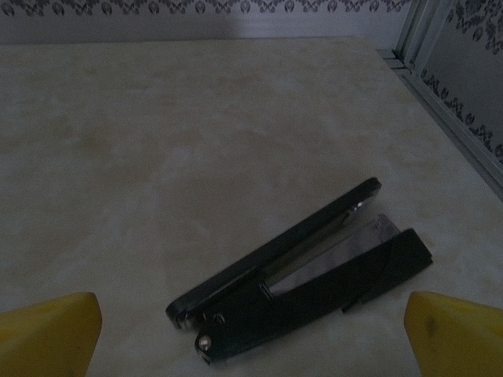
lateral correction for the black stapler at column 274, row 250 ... Right.
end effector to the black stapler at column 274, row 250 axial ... 3 inches.
